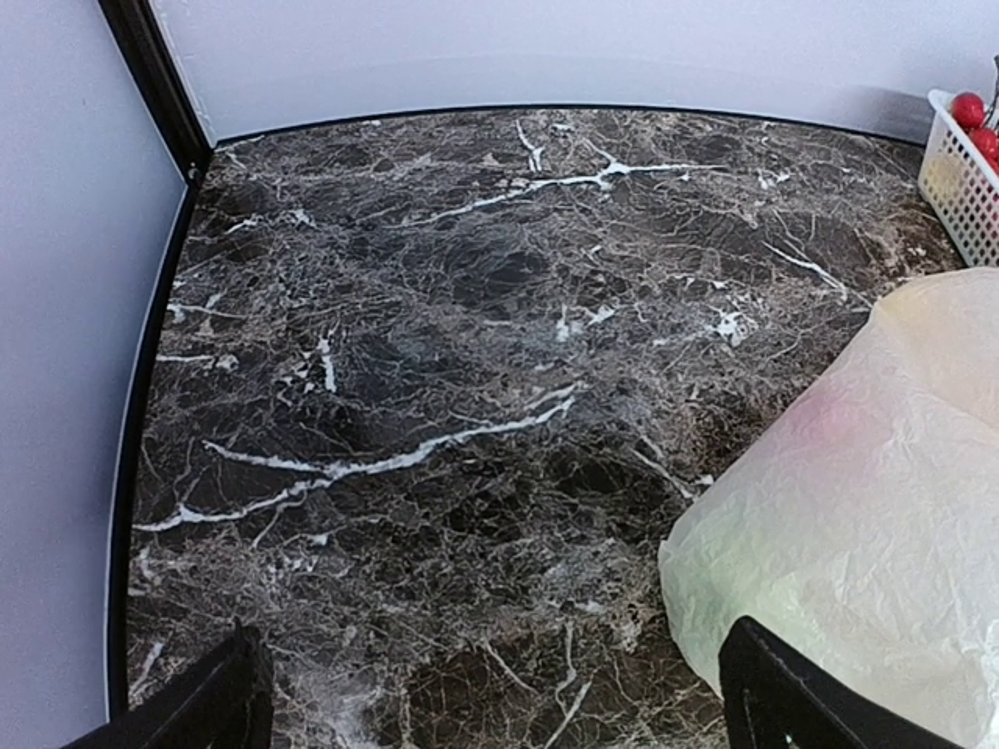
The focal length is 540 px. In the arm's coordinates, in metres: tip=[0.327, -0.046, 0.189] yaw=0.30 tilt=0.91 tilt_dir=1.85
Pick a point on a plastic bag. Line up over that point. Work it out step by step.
Plastic bag: at (848, 534)
Spot straight below the gripper: (488, 649)
Gap right in the picture ≈ 0.141 m
Gap up in the picture ≈ 0.029 m
Picture right, in the arm's axes = (cos(yaw), sin(yaw)) = (cos(0.30), sin(0.30)) = (0.955, 0.296)
Picture up, in the arm's axes = (-sin(yaw), cos(yaw)) = (-0.296, 0.955)
Move = gap right × picture right + gap up × picture up = 0.141 × (0.955, 0.296) + 0.029 × (-0.296, 0.955) = (0.126, 0.069) m
Target = tip + move = (0.327, -0.046) + (0.126, 0.069) = (0.453, 0.023) m
Length of the move = √(0.126² + 0.069²) = 0.144 m
Lined up before the move (within 0.02 m)? 0.144 ≥ 0.02, so no
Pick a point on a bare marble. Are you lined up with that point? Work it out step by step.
Bare marble: at (473, 344)
Spot straight below the gripper: (488, 649)
Gap right in the picture ≈ -0.007 m
Gap up in the picture ≈ 0.178 m
Picture right, in the arm's axes = (cos(yaw), sin(yaw)) = (cos(0.30), sin(0.30)) = (0.955, 0.296)
Picture up, in the arm's axes = (-sin(yaw), cos(yaw)) = (-0.296, 0.955)
Move = gap right × picture right + gap up × picture up = -0.007 × (0.955, 0.296) + 0.178 × (-0.296, 0.955) = (-0.059, 0.168) m
Target = tip + move = (0.327, -0.046) + (-0.059, 0.168) = (0.268, 0.122) m
Length of the move = √((-0.059)² + 0.168²) = 0.178 m
Lined up (within 0.02 m)? 0.178 ≥ 0.02, so no
